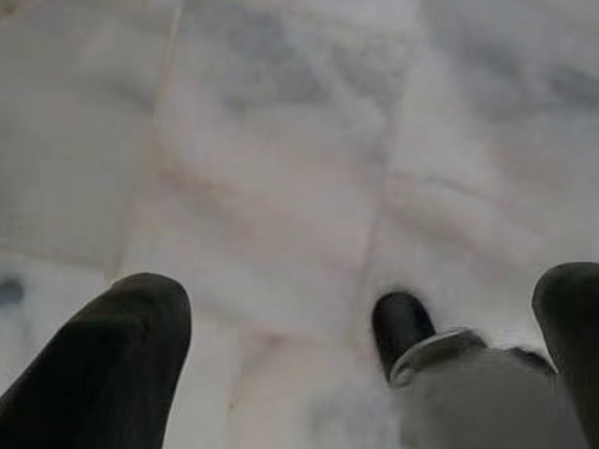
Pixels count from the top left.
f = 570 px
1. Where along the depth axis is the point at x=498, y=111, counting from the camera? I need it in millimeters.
618
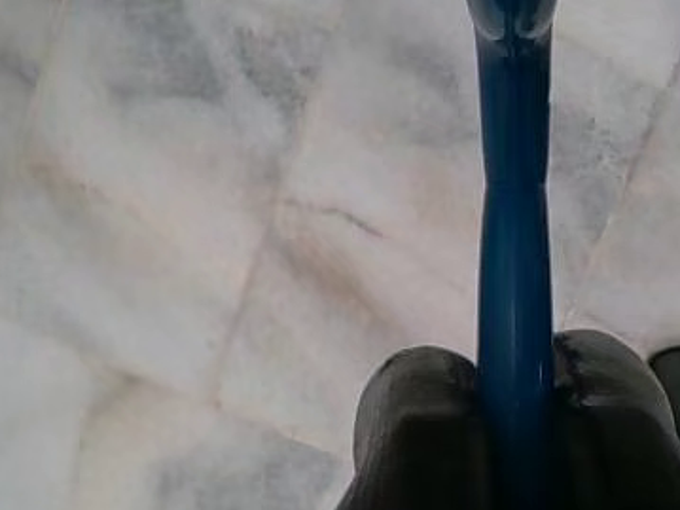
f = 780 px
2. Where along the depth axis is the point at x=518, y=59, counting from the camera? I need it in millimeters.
86
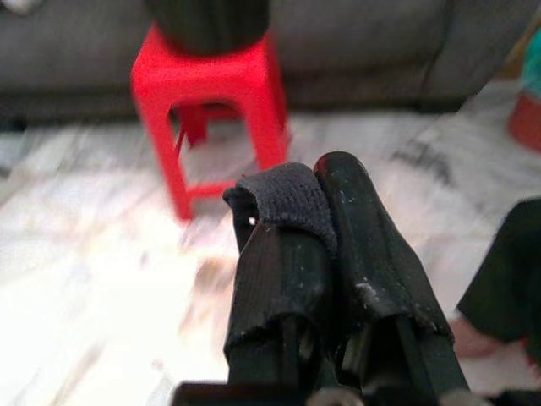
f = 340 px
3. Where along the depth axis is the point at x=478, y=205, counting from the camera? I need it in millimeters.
905
